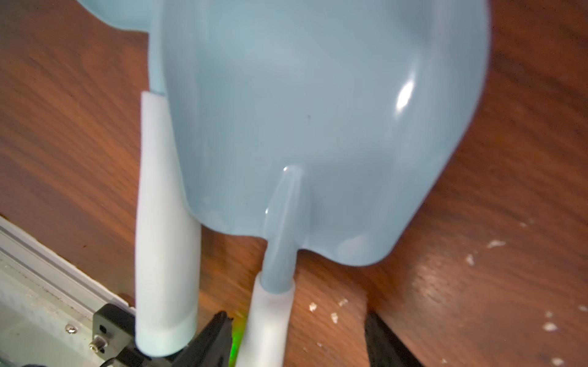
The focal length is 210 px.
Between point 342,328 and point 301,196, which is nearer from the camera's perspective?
point 301,196

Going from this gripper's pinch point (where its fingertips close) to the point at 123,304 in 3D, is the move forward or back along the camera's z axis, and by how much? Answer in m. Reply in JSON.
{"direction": "forward", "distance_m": 0.054}

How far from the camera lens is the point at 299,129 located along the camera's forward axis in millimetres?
65

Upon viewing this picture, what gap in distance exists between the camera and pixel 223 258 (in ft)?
0.34

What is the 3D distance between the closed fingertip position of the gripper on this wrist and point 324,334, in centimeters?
2.2

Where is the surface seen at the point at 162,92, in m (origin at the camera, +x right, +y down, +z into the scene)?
(-0.040, -0.030, 0.062)

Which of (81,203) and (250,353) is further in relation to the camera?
(81,203)

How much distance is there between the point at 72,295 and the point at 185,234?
169 millimetres

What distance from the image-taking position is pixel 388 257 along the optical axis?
0.08 m

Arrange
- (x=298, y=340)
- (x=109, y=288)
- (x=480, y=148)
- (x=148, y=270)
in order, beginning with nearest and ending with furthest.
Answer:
(x=480, y=148)
(x=148, y=270)
(x=298, y=340)
(x=109, y=288)

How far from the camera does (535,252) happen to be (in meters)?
0.06

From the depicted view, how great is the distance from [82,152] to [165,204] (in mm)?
69

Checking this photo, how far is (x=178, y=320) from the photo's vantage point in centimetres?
9.0

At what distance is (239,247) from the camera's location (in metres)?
0.10

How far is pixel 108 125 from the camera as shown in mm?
90

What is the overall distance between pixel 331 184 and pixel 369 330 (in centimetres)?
6.0

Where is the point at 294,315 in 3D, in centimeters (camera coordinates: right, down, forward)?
(0.0, 5.5, 10.4)

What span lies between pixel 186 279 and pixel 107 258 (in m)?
0.09

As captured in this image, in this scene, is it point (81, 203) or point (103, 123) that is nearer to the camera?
point (103, 123)

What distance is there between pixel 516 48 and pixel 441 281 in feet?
0.22

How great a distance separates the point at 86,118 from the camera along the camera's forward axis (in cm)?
9.2

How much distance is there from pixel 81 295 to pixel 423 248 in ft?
0.78

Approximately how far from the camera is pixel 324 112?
62 millimetres

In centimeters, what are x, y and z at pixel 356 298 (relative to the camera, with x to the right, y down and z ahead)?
(2.7, 4.1, 9.0)

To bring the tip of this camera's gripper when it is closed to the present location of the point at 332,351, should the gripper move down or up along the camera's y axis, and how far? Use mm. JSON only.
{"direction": "down", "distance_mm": 24}

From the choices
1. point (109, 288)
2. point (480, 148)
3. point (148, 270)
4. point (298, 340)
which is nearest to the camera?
point (480, 148)

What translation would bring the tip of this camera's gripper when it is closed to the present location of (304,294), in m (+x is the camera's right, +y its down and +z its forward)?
(0.005, -0.009, 0.002)
